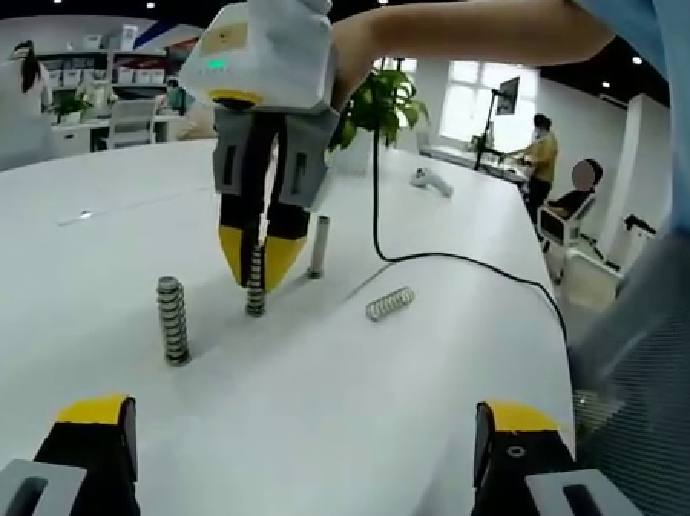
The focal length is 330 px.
<question>How far apart, point to point, are pixel column 151, row 104 and pixel column 485, row 170 (cm)?</question>
<answer>327.8 cm</answer>
<question>For pixel column 450, row 68 and pixel column 312, row 380, whose distance to the camera is larger?</question>
<answer>pixel column 450, row 68</answer>
<question>Estimate the real-world distance between pixel column 437, row 374 and pixel column 450, row 68. Answer in cm.</question>
<answer>603.6 cm</answer>
<question>depth of pixel column 485, row 170 relative to pixel column 307, row 144, how much more
Answer in cm.</question>
<answer>272.0 cm</answer>
<question>Tell me the distance from the viewpoint to pixel column 151, row 104. Answer in cm.</question>
<answer>238.2 cm</answer>
